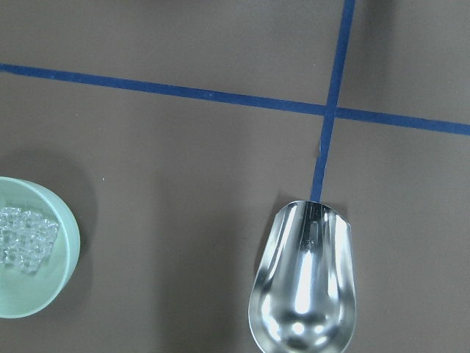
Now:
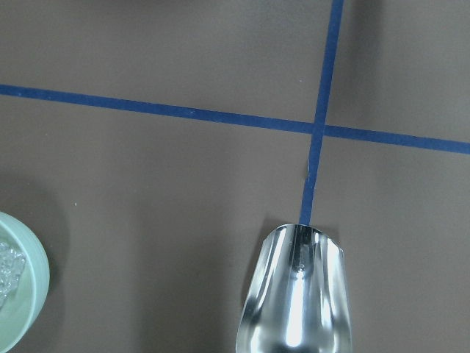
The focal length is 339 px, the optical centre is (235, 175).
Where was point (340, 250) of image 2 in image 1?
[348, 225]
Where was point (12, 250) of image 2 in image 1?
[46, 220]
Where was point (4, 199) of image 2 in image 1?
[39, 174]
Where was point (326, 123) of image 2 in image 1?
[338, 105]
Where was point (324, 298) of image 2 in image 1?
[332, 270]
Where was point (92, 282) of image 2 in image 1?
[117, 250]
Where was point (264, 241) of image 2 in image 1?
[276, 216]
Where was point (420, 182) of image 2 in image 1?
[427, 162]
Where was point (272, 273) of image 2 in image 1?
[282, 246]
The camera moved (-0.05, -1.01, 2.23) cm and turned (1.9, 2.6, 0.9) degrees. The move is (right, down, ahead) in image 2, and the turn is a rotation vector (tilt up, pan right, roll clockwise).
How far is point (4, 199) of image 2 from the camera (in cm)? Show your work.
Match in image 1: (39, 174)
Lens distortion: small
With the camera's turn undone = (39, 174) rotated by (-1.9, -2.6, -0.9) degrees = (18, 189)
Parallax in x = 18 - 4 = 14 px
Pixels from centre = 18 - 235 = -217 px
Depth = (focal length · move right - pixels from centre · move ahead) / parallax = (339 · (-0.05) - (-217) · 2.23) / 14 = (-16.95 - (-483.91)) / 14 = 466.96 / 14 = 33.4 cm
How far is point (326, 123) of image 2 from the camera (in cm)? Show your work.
Match in image 1: (338, 105)
Lens distortion: small
With the camera's turn undone = (338, 105) rotated by (-1.9, -2.6, -0.9) degrees = (320, 116)
Parallax in y = 116 - 123 = -7 px, too small to triangulate
Depth by eye ≈ 31.4 cm
